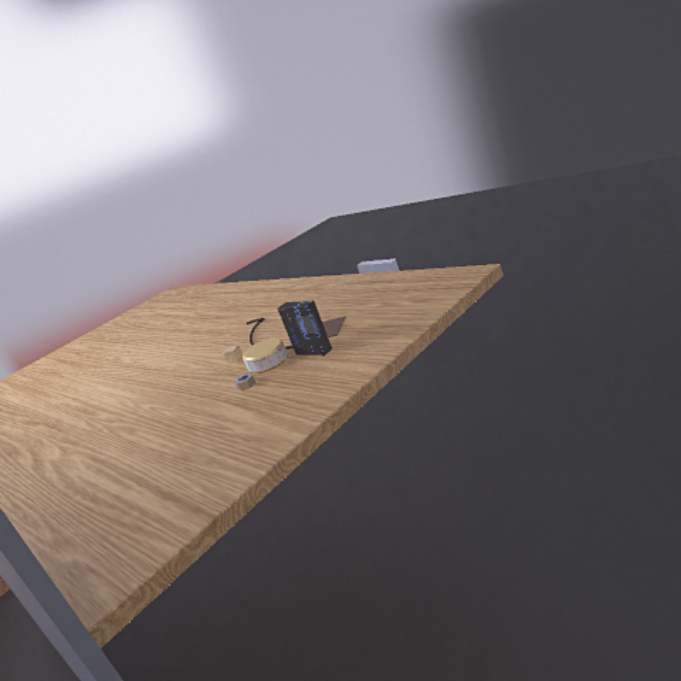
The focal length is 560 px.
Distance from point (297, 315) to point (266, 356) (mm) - 102 millimetres
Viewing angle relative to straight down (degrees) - 68°
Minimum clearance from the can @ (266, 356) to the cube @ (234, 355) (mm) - 52 millimetres
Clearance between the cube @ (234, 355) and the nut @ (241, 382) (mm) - 121 millimetres
